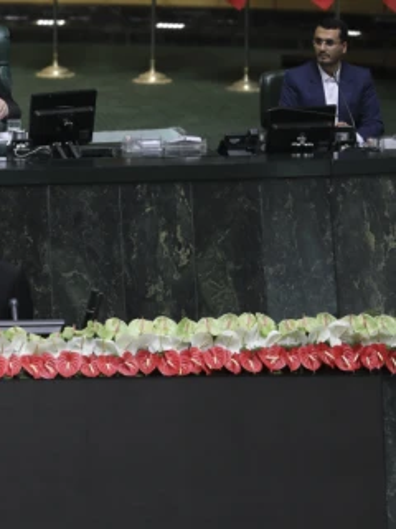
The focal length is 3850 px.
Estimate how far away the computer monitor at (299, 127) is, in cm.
1804.7
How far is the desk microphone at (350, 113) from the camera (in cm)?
1971.9
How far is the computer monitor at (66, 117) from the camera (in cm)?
1887.5
